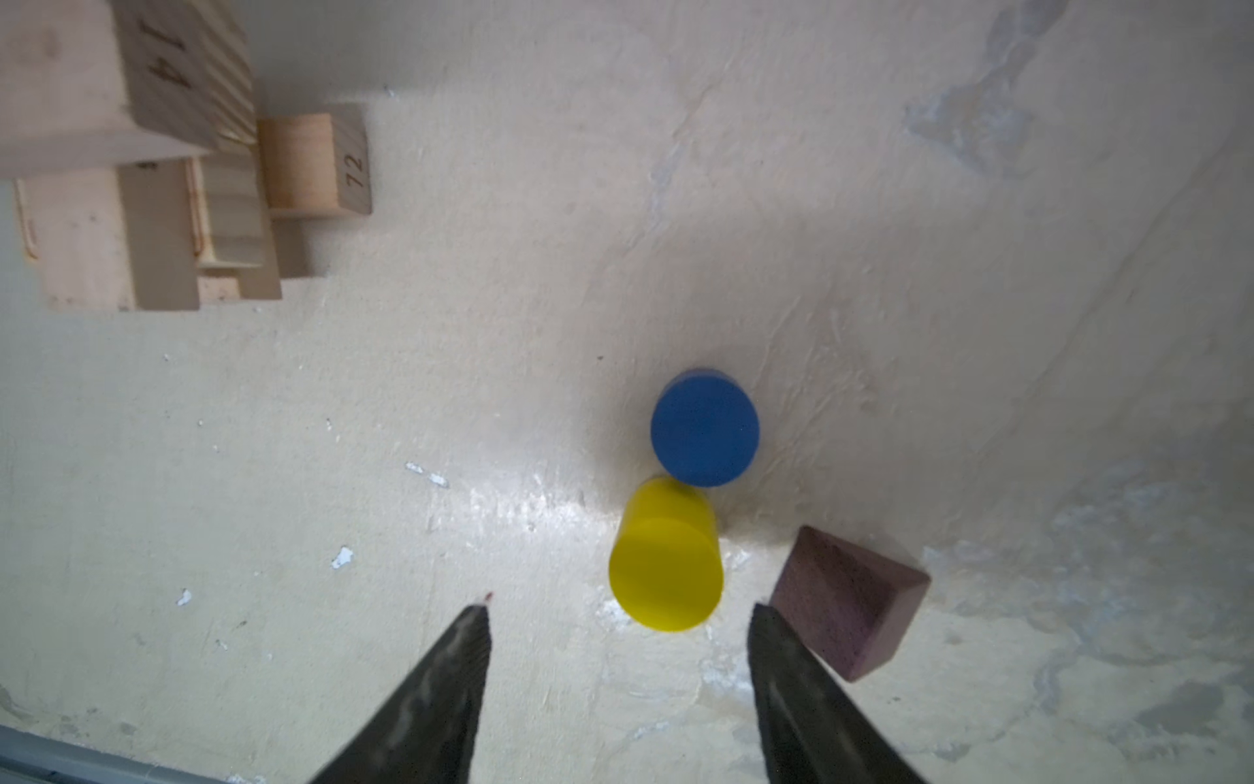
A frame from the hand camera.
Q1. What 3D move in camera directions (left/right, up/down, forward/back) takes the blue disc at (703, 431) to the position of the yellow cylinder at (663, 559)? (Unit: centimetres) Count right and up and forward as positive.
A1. [-1.2, -3.0, -0.8]

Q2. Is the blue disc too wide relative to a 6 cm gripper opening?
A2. no

